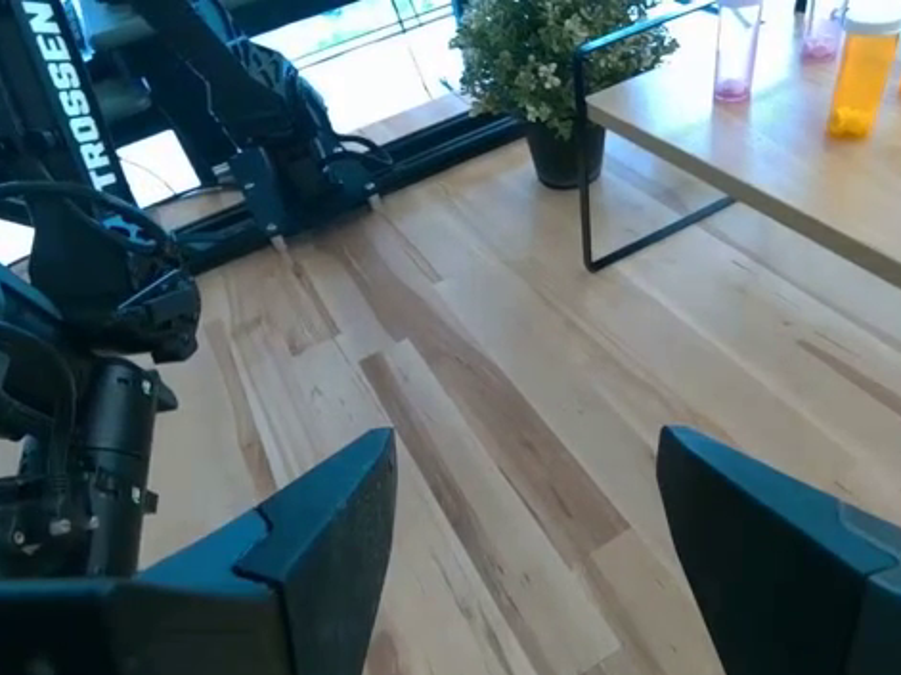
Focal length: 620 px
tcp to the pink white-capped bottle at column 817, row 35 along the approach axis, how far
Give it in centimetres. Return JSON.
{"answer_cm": 34.9}
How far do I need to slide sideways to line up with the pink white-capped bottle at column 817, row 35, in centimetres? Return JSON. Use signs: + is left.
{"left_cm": -20.7}
